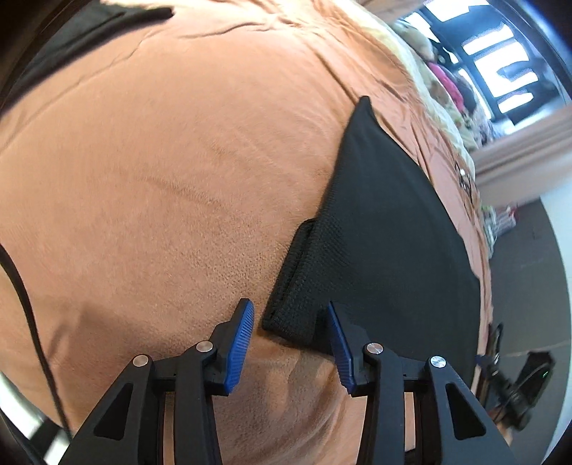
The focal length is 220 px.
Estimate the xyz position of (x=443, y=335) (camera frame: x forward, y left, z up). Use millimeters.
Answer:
(225, -214, -122)

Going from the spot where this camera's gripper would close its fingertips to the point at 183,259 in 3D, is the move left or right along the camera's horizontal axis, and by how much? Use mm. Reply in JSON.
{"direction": "left", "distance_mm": 52}

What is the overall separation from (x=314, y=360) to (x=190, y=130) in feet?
0.55

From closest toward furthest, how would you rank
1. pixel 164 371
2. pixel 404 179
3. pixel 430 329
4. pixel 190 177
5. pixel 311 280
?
pixel 164 371
pixel 190 177
pixel 311 280
pixel 430 329
pixel 404 179

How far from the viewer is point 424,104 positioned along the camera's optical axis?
636 millimetres

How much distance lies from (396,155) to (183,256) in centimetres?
30.3

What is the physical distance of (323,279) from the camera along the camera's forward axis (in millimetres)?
139

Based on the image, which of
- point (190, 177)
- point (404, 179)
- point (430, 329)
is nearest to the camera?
point (190, 177)

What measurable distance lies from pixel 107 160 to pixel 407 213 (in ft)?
0.95

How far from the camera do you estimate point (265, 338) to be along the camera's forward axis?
112 millimetres

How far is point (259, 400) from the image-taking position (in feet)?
0.32

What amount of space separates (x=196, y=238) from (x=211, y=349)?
0.06m

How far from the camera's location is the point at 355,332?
0.09m

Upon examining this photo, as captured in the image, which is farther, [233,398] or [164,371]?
[233,398]

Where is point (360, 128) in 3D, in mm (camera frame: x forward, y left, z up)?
(237, -92, 148)

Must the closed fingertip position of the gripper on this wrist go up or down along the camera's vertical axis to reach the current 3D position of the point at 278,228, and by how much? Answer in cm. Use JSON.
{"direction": "up", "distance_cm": 4.6}

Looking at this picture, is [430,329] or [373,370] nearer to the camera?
[373,370]

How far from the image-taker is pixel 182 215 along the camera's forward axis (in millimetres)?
106

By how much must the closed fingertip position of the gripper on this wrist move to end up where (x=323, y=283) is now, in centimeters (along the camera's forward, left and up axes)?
(0.7, -2.3, 1.1)

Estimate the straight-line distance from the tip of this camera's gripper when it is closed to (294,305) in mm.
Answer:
9

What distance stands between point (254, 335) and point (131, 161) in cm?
12.0

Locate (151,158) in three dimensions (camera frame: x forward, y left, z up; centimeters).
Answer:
(10.2, 7.8, 5.0)

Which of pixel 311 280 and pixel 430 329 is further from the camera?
pixel 430 329

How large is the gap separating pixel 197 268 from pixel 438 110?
126.8cm

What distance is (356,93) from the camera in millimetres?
299

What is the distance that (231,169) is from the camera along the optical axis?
13.0cm

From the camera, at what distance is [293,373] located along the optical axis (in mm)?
112
